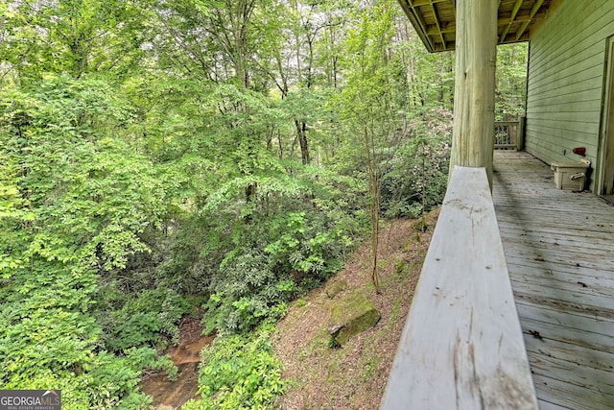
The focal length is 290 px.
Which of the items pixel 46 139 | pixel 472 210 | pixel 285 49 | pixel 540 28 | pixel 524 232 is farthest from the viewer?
pixel 285 49

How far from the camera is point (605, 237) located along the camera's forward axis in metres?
2.54

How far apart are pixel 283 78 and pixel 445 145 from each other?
18.8ft

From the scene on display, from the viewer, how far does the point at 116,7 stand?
6.07 metres

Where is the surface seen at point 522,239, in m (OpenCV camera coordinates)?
(1.95, 0.31, 2.63)

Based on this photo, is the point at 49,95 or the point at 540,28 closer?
the point at 49,95

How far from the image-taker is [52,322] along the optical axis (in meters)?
4.70

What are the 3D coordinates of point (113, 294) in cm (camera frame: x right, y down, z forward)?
(-477, 220, 716)

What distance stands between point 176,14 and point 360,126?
17.5 feet

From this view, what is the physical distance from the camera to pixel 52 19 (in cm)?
574

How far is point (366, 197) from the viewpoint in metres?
5.86

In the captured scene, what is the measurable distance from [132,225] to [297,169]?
3.84m

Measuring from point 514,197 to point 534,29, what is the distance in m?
5.62

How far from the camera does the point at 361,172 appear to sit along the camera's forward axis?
20.0ft

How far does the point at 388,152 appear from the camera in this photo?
5109 mm

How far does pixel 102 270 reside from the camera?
7.64m

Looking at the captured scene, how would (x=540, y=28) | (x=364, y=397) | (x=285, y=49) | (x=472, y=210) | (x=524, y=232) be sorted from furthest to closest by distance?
1. (x=285, y=49)
2. (x=540, y=28)
3. (x=364, y=397)
4. (x=524, y=232)
5. (x=472, y=210)

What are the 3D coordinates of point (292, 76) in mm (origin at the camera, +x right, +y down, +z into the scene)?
(-511, -4415, 9961)

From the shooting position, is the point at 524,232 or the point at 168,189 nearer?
the point at 524,232

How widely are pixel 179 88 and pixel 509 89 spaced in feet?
42.9

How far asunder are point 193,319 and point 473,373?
27.0 feet

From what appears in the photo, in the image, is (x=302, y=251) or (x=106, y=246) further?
(x=302, y=251)

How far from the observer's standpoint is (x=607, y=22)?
3363mm
